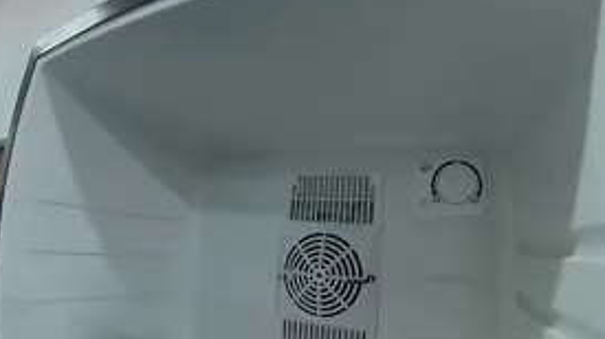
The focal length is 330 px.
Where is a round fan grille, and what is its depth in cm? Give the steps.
Location: (322, 274)
Edge pixels: (293, 245), (352, 304)
Size in pixels = sqrt((352 - 293)^2 + (304 - 245)^2) = 83 px
Physical size: about 8.2 cm
Distance = focal length * physical size / size in pixels = 330 * 8.2 / 83 = 32.6 cm
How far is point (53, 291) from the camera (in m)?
0.214
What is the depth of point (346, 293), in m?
0.313
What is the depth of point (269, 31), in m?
0.170
